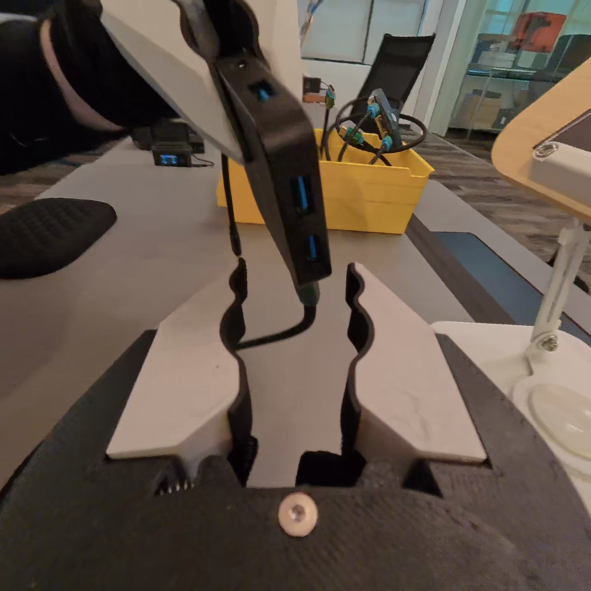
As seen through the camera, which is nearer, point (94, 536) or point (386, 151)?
point (94, 536)

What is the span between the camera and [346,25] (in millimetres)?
4254

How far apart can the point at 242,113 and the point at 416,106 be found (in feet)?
18.606

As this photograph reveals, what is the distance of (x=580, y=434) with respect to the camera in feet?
0.763

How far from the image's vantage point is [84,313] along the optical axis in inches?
12.13

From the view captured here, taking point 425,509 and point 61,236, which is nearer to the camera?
point 425,509

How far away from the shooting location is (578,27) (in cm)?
414.4

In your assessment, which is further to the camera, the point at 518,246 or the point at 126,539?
the point at 518,246

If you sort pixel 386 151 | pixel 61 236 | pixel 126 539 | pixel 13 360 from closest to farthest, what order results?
pixel 126 539, pixel 13 360, pixel 61 236, pixel 386 151

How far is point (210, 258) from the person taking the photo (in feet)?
1.325

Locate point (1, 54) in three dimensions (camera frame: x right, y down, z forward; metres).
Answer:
(-0.214, -0.175, 0.233)

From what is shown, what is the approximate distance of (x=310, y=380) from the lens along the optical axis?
0.267 m

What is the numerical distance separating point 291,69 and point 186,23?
3.7cm

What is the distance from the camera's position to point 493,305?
14.64 inches

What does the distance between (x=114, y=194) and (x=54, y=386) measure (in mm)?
394

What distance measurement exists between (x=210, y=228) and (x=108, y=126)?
0.220 metres

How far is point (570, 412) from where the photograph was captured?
24.7cm

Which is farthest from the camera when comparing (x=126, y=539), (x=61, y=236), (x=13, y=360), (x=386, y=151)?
(x=386, y=151)

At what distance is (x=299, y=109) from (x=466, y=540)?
0.303 feet

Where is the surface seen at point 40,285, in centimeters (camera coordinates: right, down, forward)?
(-26.7, -1.1, 33.6)

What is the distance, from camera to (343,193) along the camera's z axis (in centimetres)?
45.0

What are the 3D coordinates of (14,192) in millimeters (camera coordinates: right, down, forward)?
(-1844, -672, 2095)

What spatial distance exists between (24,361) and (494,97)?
18.767 feet
